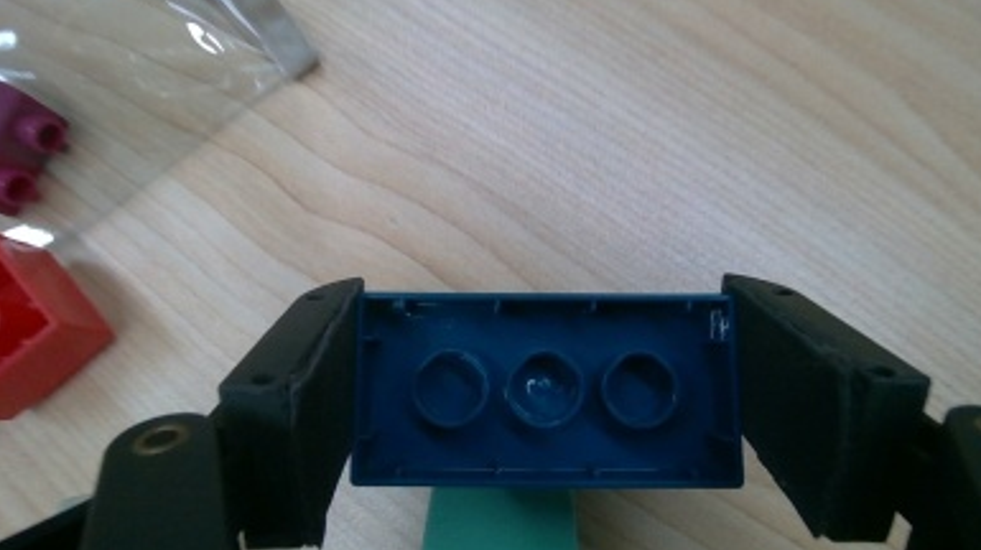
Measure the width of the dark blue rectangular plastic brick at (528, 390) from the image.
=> about 2.6 centimeters
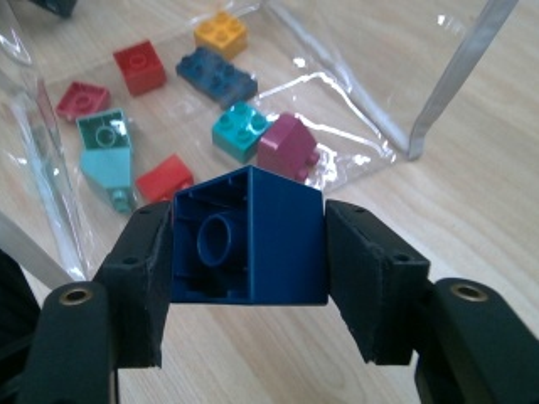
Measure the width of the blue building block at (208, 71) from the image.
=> about 3.1 centimeters
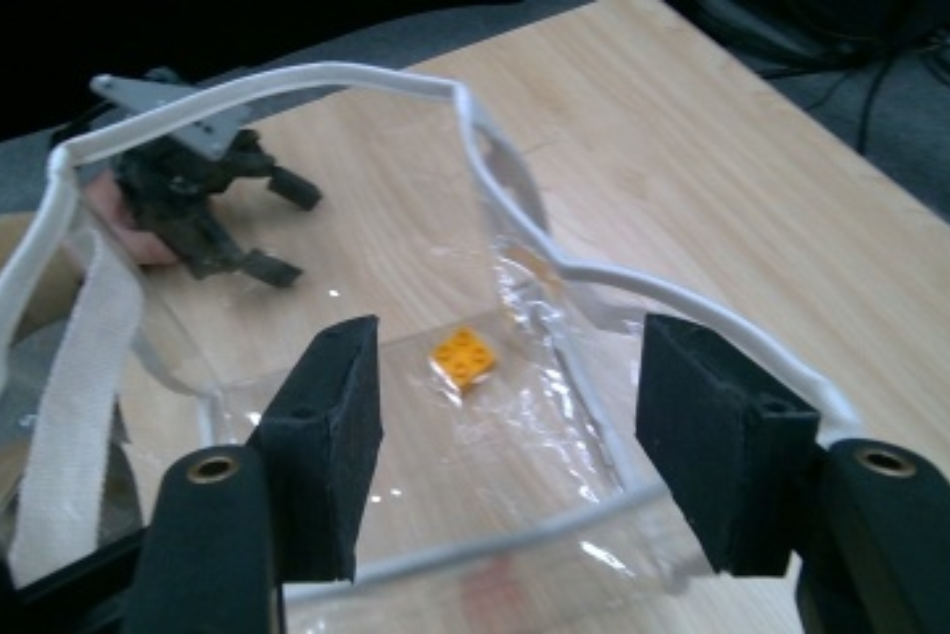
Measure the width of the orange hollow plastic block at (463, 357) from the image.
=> about 3.3 centimeters
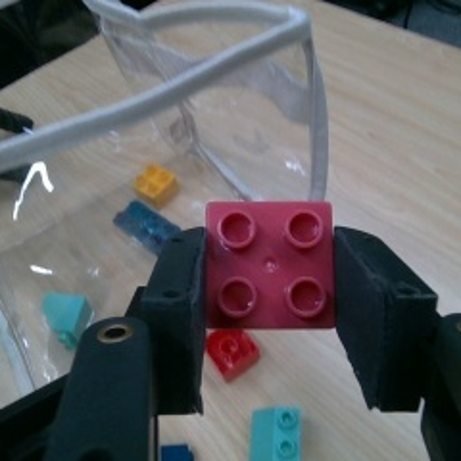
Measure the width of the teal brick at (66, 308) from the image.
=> about 3.0 centimeters
